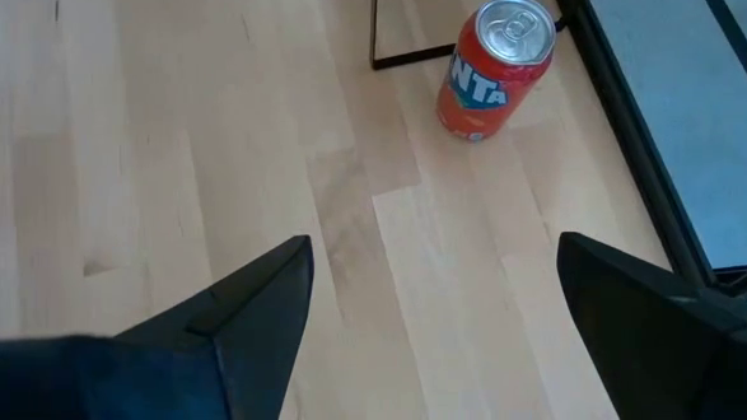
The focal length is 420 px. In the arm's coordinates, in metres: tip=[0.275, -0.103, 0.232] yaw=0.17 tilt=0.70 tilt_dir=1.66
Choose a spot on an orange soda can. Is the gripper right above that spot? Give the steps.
Orange soda can: at (494, 66)
Where the gripper would land: (390, 310)
Offset right in the image ≈ 0.061 m
Offset up in the image ≈ 0.147 m
Image right, in the arm's axes = (cos(yaw), sin(yaw)) = (cos(0.17), sin(0.17)) = (0.986, 0.169)
Image up, in the arm's axes = (-sin(yaw), cos(yaw)) = (-0.169, 0.986)
Move = offset right × image right + offset up × image up = 0.061 × (0.986, 0.169) + 0.147 × (-0.169, 0.986) = (0.035, 0.155) m
New position = tip + move = (0.275, -0.103) + (0.035, 0.155) = (0.310, 0.052) m
Distance to move = √(0.035² + 0.155²) = 0.159 m
Lined up (within 0.02 m)? 0.159 ≥ 0.02, so no
